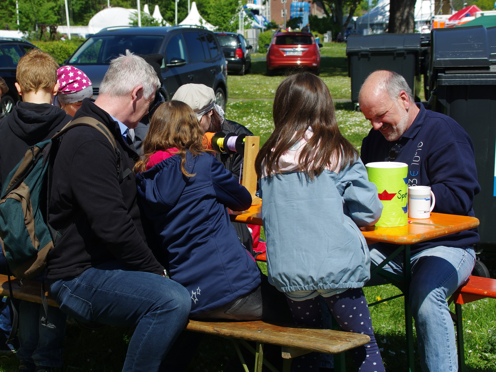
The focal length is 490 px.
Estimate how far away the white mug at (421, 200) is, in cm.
244.3
